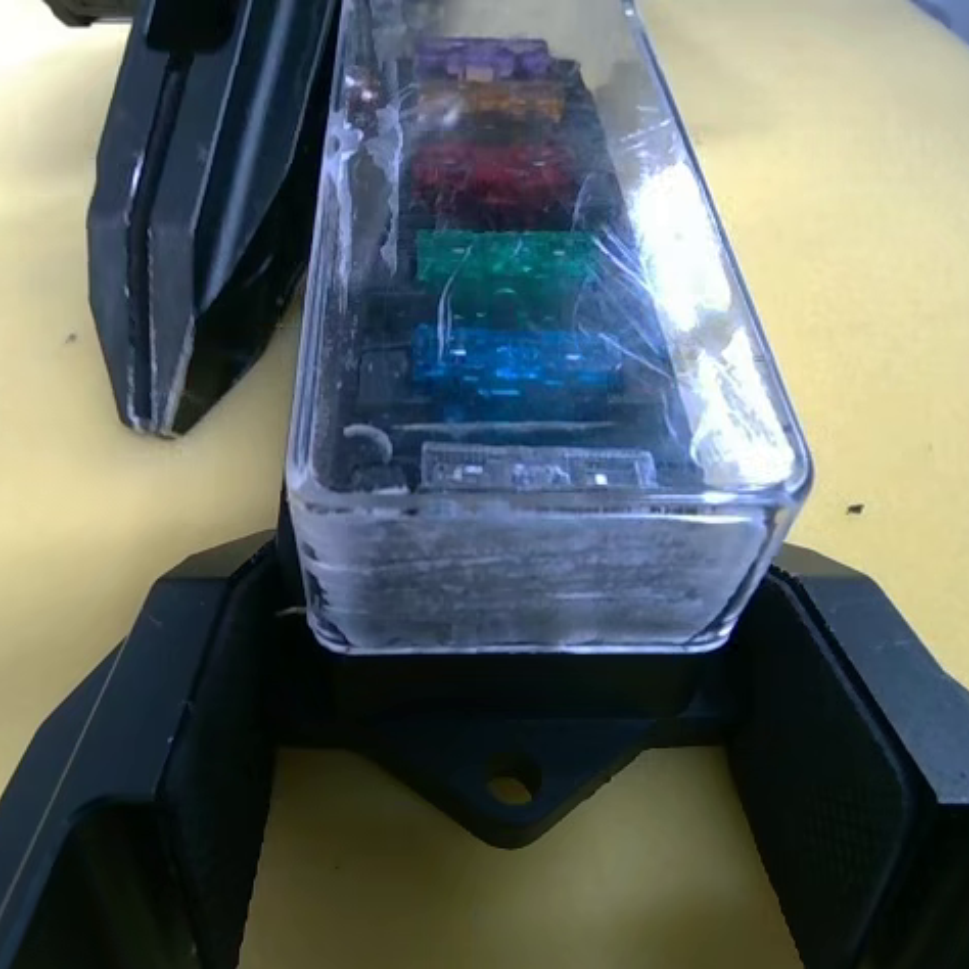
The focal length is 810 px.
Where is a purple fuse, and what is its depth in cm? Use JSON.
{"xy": [477, 60], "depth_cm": 10.7}
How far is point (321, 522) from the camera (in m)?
0.063
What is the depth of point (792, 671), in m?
0.071
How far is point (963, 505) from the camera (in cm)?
11.1
